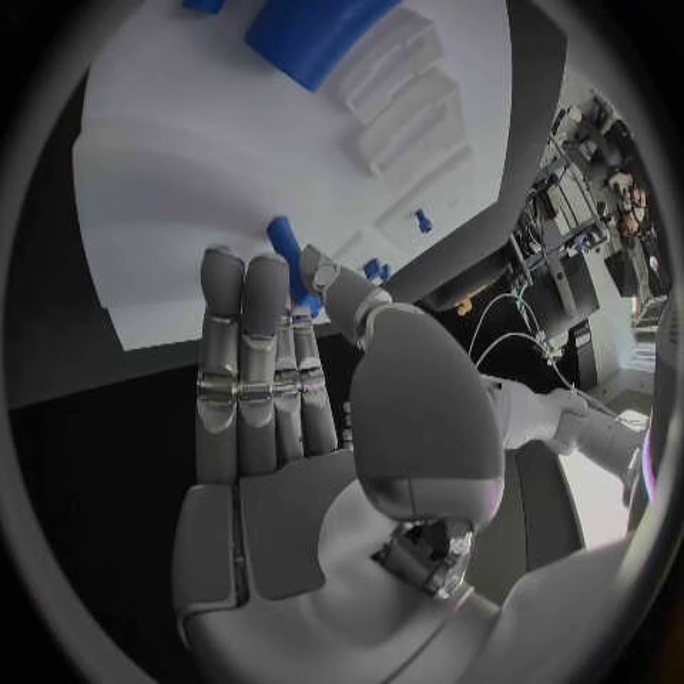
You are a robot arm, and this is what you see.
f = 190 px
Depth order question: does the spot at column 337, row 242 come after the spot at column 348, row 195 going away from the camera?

yes

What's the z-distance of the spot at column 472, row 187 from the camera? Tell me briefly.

The depth is 6.4 inches.

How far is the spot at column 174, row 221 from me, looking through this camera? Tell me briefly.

The camera is 3.1 inches from the spot at column 174, row 221.

